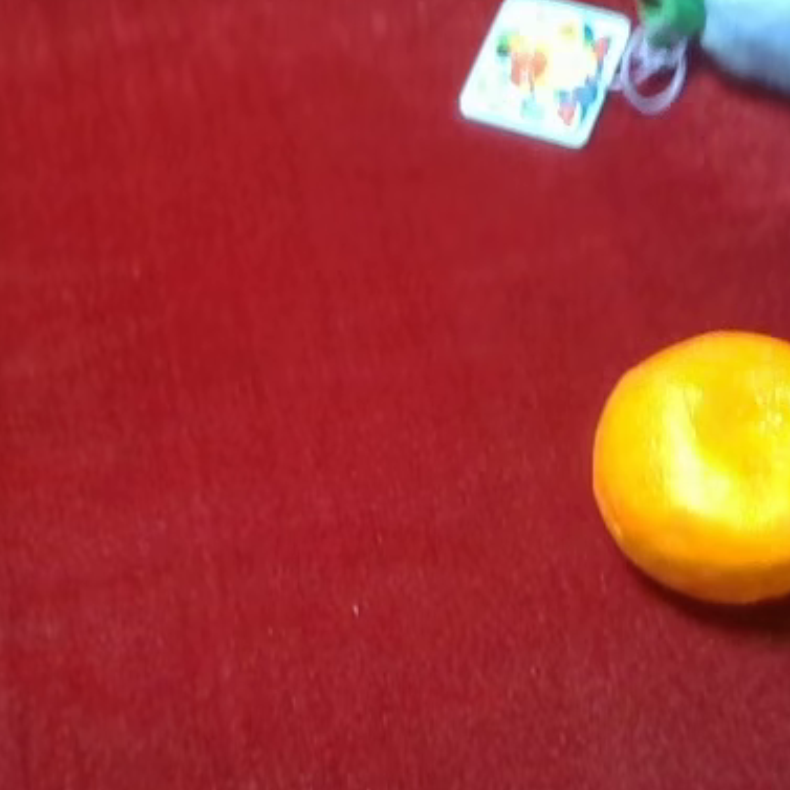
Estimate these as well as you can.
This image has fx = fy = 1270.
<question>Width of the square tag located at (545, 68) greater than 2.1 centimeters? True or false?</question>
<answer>True.</answer>
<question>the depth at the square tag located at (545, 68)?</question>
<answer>Approximately 47.0 centimeters.</answer>
